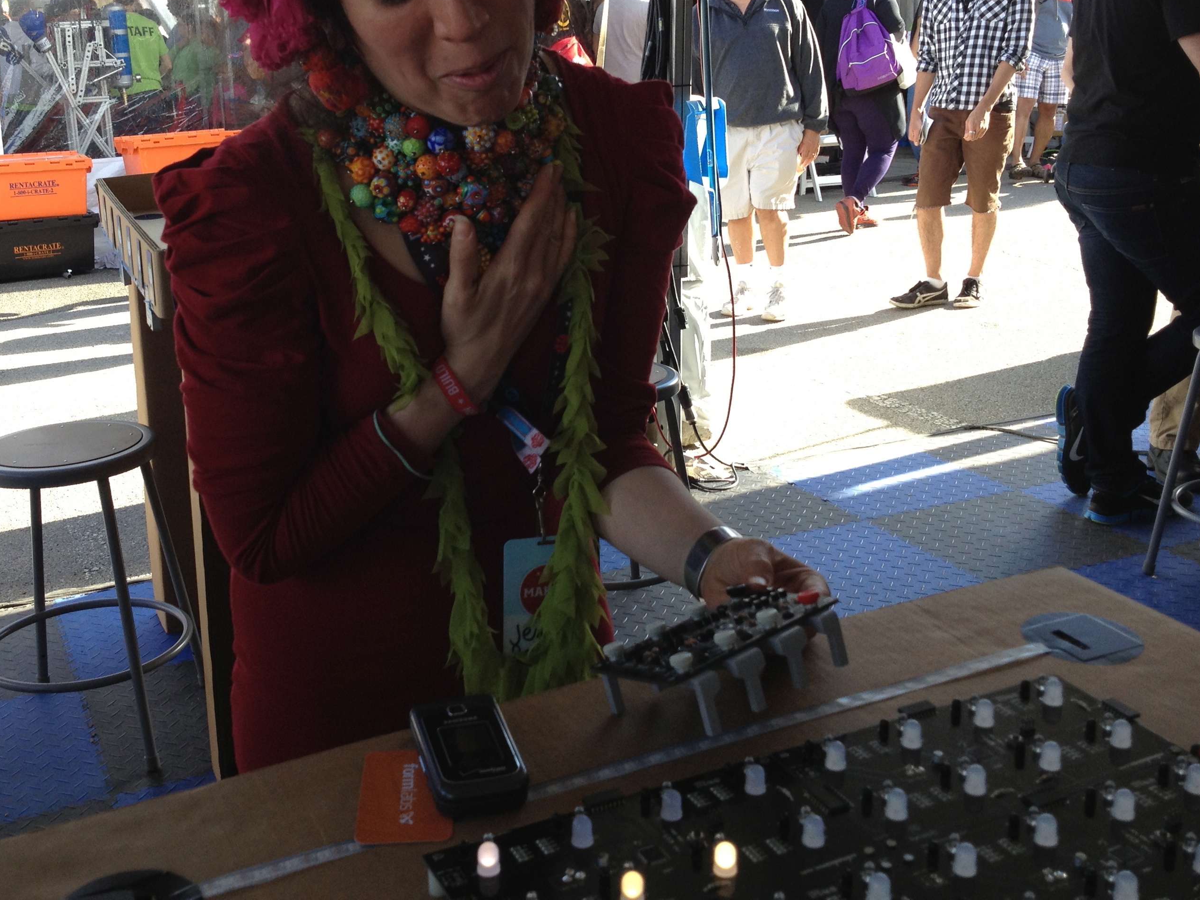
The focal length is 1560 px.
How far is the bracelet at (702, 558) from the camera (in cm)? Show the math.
Endpoints: (731, 527), (687, 590)
True size ≈ 5.2 cm
Size in the image = √((731 − 687)² + (590 − 527)²) = 77 px
Distance from the camera = focal length × true size / size in the image = 1560 × 5.2 / 77 = 105.4 cm
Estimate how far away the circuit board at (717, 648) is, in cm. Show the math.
Endpoints: (608, 705), (838, 599)
True size ≈ 15.2 cm
Size in the image = √((838 − 608)² + (705 − 599)²) = 253 px
Distance from the camera = focal length × true size / size in the image = 1560 × 15.2 / 253 = 93.7 cm
